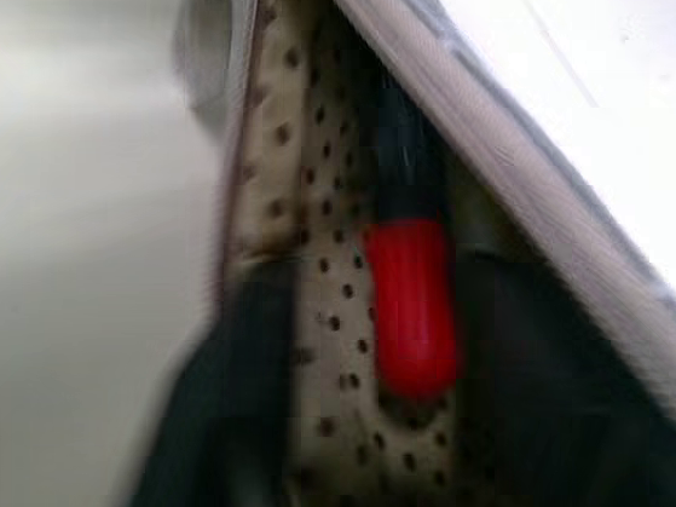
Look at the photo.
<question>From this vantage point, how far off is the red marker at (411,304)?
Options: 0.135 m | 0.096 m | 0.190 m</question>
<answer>0.096 m</answer>
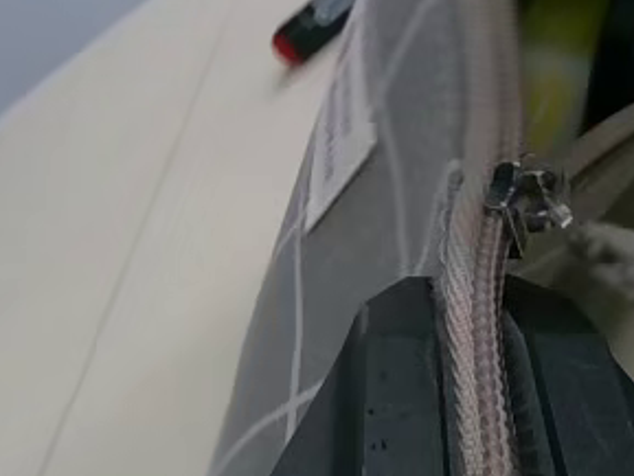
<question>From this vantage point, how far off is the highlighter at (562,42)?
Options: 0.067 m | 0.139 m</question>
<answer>0.139 m</answer>
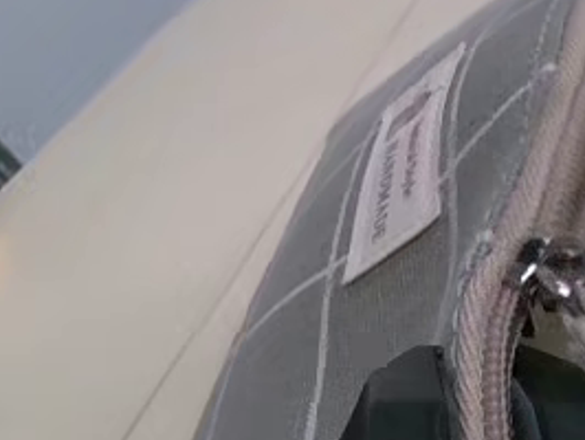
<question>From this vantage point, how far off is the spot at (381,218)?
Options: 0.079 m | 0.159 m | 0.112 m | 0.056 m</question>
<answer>0.159 m</answer>
